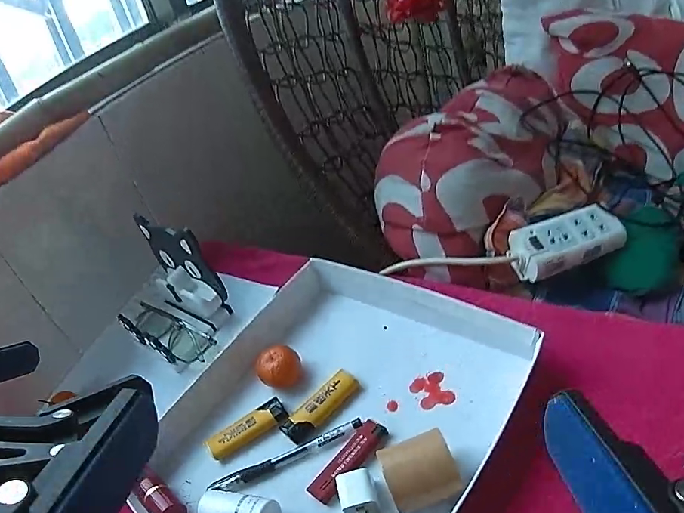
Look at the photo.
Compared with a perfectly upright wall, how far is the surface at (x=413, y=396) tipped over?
90 degrees.
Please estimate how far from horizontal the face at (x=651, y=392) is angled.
0 degrees.
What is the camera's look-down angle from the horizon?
39 degrees.
